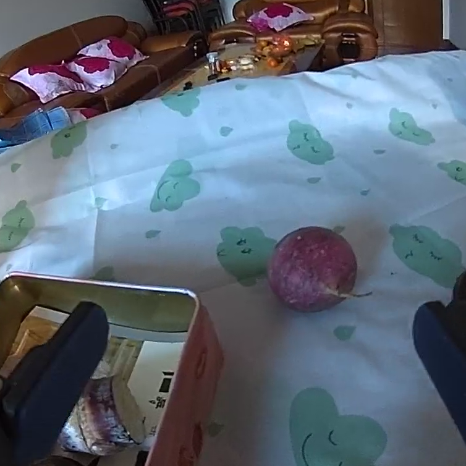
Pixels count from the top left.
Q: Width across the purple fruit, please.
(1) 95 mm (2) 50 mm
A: 2
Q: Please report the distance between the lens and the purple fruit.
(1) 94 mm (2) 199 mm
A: 2
